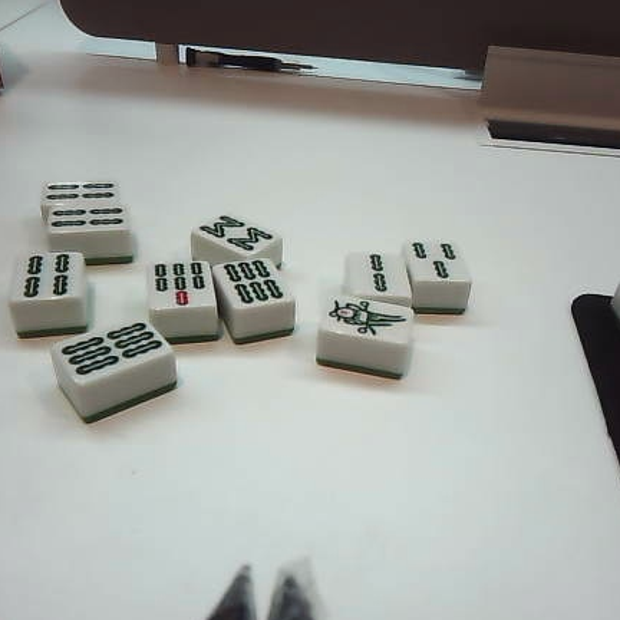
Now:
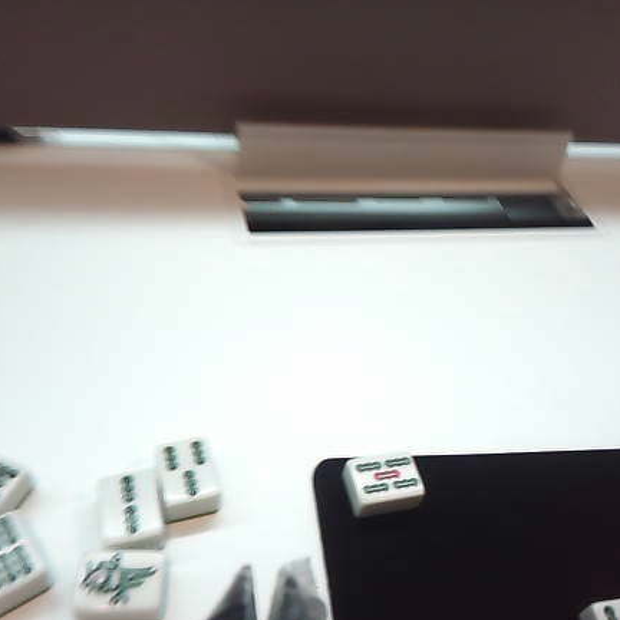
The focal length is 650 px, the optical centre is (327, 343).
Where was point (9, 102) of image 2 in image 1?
[281, 25]
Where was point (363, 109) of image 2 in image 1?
out of view
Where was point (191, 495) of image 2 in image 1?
[442, 277]
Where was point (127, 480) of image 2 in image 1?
[375, 257]
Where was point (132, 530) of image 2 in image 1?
[381, 289]
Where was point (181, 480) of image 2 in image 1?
[431, 265]
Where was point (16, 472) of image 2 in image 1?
[271, 236]
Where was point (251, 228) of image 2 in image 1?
[494, 136]
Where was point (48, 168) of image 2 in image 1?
[304, 87]
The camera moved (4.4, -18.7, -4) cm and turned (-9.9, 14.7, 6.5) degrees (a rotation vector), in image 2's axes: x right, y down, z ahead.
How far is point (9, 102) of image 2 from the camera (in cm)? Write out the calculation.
In image 1: (281, 25)
Lens distortion: small
With the camera's turn undone = (281, 25) rotated by (9.9, -14.7, -6.5) degrees = (40, -137)
Parallax in y = -137 - 102 = -239 px
Pixels from centre = -137 - 343 = -480 px
Depth = (focal length · move down - pixels from centre · move ahead) / parallax = (650 · (-18.7) - (-480) · (-4)) / (-239) = (-12155 - 1920) / (-239) = -14075 / (-239) = 58.9 cm
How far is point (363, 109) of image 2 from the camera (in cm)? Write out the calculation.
In image 1: out of view, so can't triangulate
Estimated depth ≈ 66.7 cm
